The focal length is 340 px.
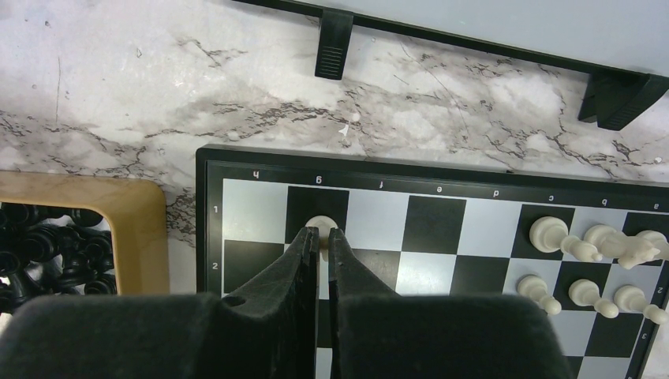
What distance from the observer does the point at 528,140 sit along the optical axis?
0.195m

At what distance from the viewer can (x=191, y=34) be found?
0.171 meters

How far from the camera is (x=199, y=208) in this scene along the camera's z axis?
177 mm

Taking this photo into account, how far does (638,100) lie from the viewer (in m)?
0.161

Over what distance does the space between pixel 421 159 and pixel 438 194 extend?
0.94 inches

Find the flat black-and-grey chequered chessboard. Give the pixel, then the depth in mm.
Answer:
(442,213), 184 mm

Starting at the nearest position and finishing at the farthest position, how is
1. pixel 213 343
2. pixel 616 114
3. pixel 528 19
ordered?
pixel 213 343 → pixel 528 19 → pixel 616 114

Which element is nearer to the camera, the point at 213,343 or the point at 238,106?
the point at 213,343

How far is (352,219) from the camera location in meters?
0.182

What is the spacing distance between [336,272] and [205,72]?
135 millimetres

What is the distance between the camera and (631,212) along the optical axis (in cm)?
19.1

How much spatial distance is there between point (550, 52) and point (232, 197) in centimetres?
16.8

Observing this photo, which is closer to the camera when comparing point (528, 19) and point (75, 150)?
point (528, 19)

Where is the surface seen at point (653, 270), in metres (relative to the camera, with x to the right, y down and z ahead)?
(0.188, 0.047, 0.201)

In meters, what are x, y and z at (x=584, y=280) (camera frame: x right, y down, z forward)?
(0.144, 0.052, 0.196)

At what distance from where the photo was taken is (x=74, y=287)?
0.624 feet

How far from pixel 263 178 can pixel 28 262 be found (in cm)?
13.4

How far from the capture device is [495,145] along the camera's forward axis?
0.195m
